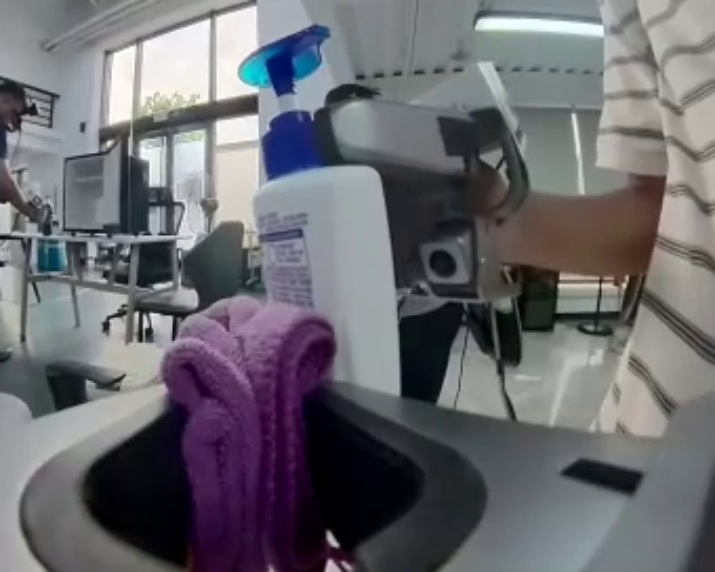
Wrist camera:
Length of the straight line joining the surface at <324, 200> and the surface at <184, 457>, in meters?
around 0.091 meters
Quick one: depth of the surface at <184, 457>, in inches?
around 3.1 inches
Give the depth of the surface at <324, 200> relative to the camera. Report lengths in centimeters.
around 10.6 centimeters
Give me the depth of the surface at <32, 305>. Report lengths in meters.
around 1.928 meters
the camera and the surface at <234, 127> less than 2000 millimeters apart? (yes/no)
no
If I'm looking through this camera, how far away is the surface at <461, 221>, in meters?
around 0.200 meters
